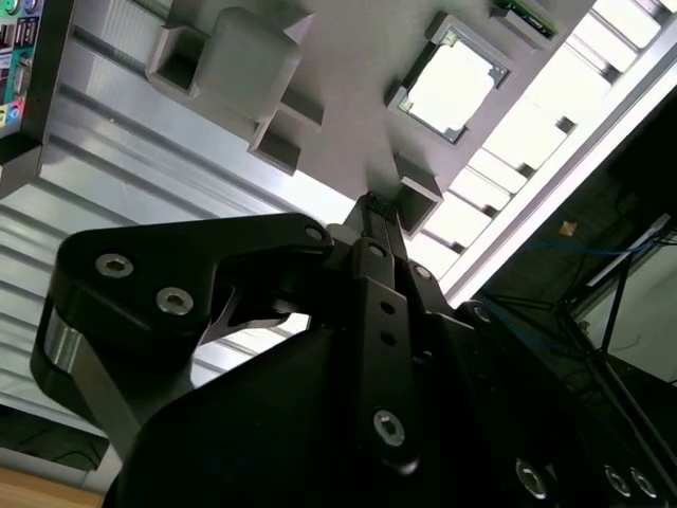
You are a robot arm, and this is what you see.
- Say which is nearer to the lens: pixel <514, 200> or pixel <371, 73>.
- pixel <371, 73>
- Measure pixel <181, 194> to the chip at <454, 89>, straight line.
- 0.211 meters
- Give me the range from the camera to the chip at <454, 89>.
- 0.261 meters
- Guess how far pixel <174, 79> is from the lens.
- 0.240 meters
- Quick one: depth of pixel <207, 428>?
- 0.059 meters
